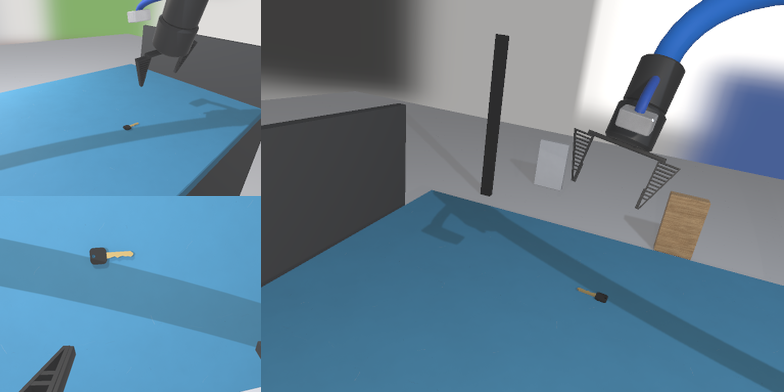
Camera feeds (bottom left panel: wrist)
- Tell me the distance from the viewpoint to the key at (104, 255).
a: 5.4 cm
b: 26.0 cm
c: 11.8 cm
- b: 26.0 cm
- Does pixel (54, 244) lie farther from the camera than pixel (230, 349)?
a: Yes
b: No
- b: No
- what depth is pixel (161, 336) at
a: 15.7 cm
b: 28.6 cm
- b: 28.6 cm
- What depth does the camera see pixel (7, 366) at?
a: 86.7 cm
b: 27.7 cm
c: 153.6 cm
d: 49.0 cm
- b: 27.7 cm
- What depth would a depth sensor at the camera report for pixel (191, 346)?
a: 14.2 cm
b: 29.1 cm
c: 59.8 cm
d: 122.8 cm
- b: 29.1 cm
- In this image, is pixel (163, 366) over 40 cm away from the camera?
a: Yes
b: No
- b: No
